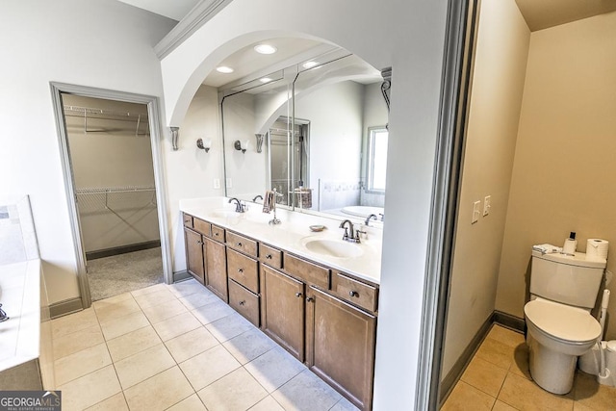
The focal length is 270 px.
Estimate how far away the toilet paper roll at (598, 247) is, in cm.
185.1
